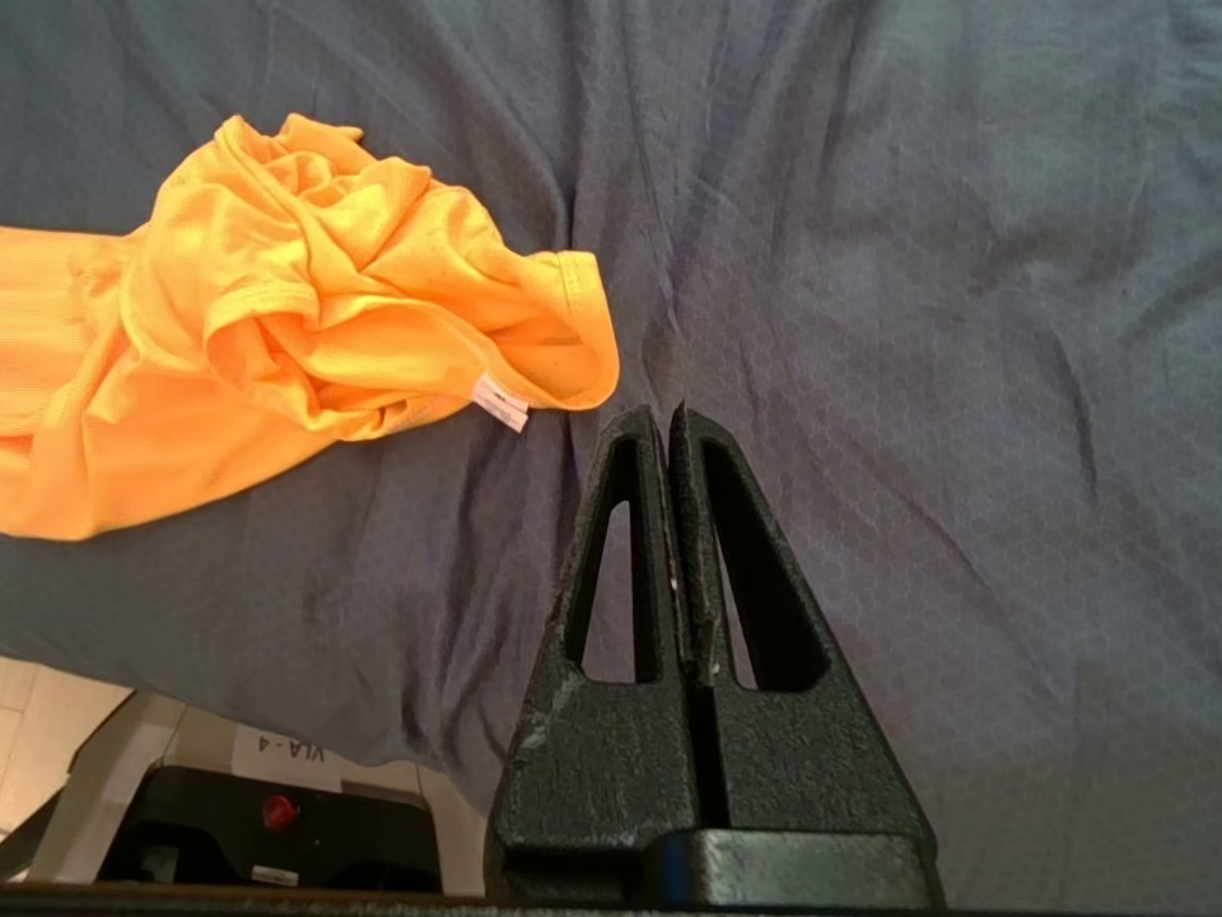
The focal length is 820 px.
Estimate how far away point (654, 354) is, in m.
0.350
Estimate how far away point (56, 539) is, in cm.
39.1
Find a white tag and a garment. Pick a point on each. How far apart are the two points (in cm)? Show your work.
White tag: pixel (489, 396), depth ≈ 34.7 cm
Garment: pixel (54, 380), depth ≈ 40.4 cm
Gap across the image ≈ 22.3 cm
Depth gap = 40.4 - 34.7 = 5.7 cm
Total distance = √(gap across the image² + depth gap²) = √(22.3² + 5.7²) = 23.0 cm
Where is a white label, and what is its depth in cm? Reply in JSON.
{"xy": [274, 759], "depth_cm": 70.8}
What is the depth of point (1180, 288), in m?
0.329
